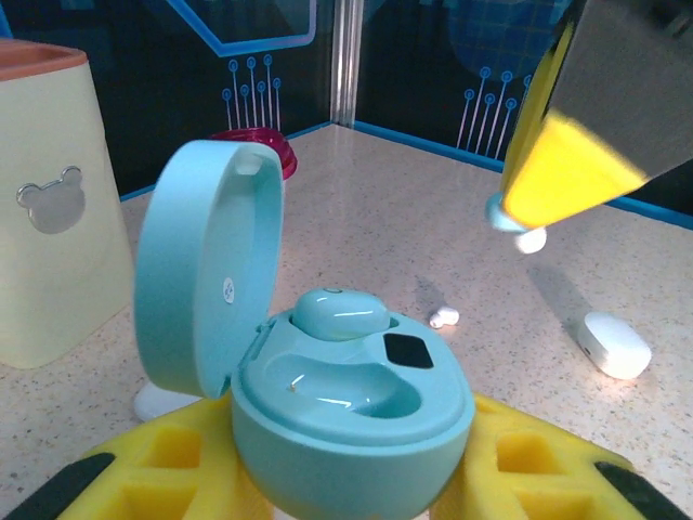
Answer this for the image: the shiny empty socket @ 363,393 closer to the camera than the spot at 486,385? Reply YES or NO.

YES

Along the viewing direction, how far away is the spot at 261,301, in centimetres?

From the lens, the spot at 261,301 is about 9.3 cm away.

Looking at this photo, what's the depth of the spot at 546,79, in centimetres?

The distance from the camera to the spot at 546,79 is 15.2 cm.

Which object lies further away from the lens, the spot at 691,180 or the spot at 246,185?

Of the spot at 691,180 and the spot at 246,185, the camera is farther from the spot at 691,180.

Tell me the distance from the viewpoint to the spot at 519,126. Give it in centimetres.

The camera's distance to the spot at 519,126 comes out to 17.8 cm.

